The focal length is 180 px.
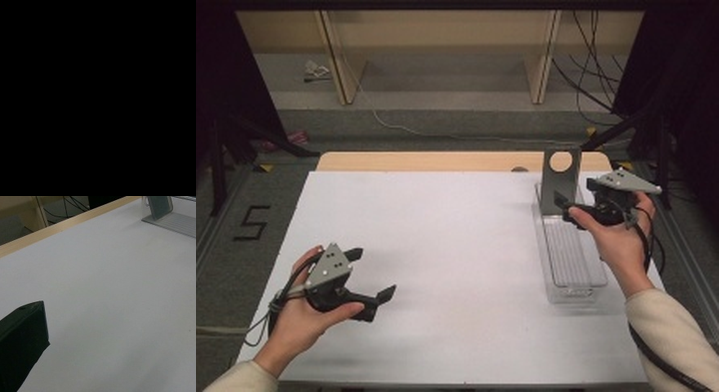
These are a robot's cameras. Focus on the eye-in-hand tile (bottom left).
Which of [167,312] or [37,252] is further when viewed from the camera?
[37,252]

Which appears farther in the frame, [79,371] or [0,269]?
[0,269]

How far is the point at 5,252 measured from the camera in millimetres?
430

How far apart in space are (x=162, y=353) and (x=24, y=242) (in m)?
0.41

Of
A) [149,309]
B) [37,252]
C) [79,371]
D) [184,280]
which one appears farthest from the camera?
[37,252]

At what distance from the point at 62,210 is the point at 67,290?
2.00m

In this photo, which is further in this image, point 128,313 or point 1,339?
point 128,313

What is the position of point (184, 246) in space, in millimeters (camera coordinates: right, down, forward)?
(177, -98, 345)

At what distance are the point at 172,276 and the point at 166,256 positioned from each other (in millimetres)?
59

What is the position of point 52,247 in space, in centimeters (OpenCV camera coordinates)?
(-9.5, -10.0, 39.0)

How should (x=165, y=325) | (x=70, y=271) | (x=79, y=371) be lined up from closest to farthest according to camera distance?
(x=79, y=371)
(x=165, y=325)
(x=70, y=271)

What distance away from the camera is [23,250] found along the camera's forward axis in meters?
0.39

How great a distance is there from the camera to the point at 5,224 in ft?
7.21

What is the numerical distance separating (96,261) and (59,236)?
0.467 ft

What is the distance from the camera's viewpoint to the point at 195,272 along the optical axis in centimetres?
28.6

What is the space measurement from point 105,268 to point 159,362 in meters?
0.19

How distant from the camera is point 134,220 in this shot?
449 millimetres

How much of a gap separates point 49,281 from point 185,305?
0.720 ft

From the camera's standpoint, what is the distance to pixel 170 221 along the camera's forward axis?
15.99 inches

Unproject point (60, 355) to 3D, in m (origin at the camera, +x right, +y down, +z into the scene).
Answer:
(-0.043, 0.071, 0.210)

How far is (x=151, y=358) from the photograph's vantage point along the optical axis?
0.19 meters

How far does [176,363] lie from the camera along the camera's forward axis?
184 millimetres

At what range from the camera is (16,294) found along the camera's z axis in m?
0.29
